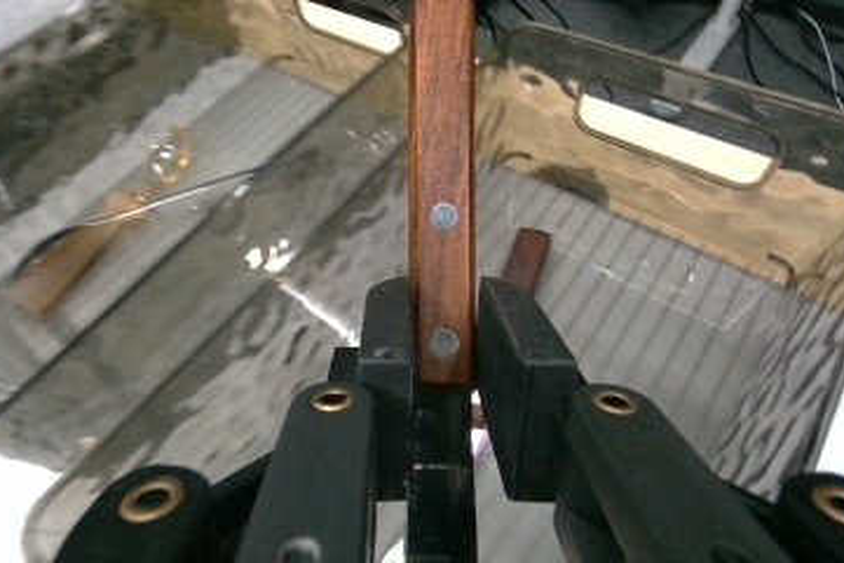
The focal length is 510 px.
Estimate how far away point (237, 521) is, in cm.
6.1
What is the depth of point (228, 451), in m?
0.202
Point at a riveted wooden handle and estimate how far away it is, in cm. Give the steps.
Pixel: (439, 99)
Edge pixels: (411, 193), (472, 193)
Apparent size = 472 - 411 = 61 px
Real size ≈ 1.1 cm
Depth = focal length · real size / apparent size = 510 · 1.1 / 61 = 9.2 cm
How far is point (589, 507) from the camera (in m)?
0.062
